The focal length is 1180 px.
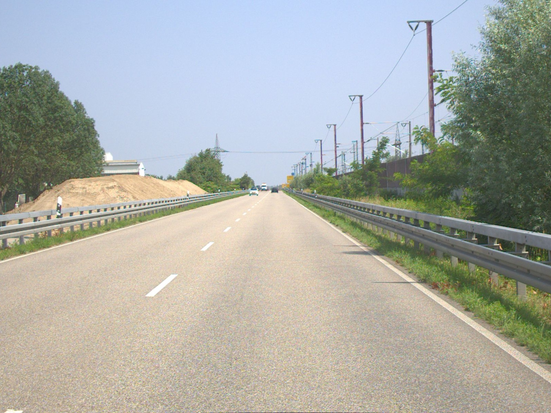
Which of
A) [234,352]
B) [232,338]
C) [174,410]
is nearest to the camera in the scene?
[174,410]

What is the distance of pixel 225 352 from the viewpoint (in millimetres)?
10655

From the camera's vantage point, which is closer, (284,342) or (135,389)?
(135,389)

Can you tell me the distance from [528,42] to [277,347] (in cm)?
1673

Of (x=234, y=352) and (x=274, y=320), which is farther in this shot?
(x=274, y=320)

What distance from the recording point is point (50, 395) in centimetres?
854

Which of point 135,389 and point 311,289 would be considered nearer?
point 135,389

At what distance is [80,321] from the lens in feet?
42.5

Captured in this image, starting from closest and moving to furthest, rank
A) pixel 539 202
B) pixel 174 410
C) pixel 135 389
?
pixel 174 410
pixel 135 389
pixel 539 202

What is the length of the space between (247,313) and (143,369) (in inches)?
171

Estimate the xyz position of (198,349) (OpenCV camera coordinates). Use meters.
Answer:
(-0.71, 1.30, 10.82)

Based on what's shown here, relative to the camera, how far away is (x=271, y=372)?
9.51 meters

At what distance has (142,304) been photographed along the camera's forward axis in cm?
1492

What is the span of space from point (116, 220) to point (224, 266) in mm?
21263

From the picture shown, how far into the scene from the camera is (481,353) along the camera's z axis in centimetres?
1062

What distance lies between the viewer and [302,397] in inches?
332

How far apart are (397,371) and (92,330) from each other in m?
3.90

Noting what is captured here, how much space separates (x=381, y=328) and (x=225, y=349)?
2.28 meters

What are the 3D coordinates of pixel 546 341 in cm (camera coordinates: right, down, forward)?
(250, 124, 1089)

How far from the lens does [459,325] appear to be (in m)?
12.7

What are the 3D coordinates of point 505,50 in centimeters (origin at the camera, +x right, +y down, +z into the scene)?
(493, -333, 2528)

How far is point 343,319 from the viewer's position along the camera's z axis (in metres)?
13.2

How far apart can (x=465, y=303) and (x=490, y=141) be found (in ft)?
32.6
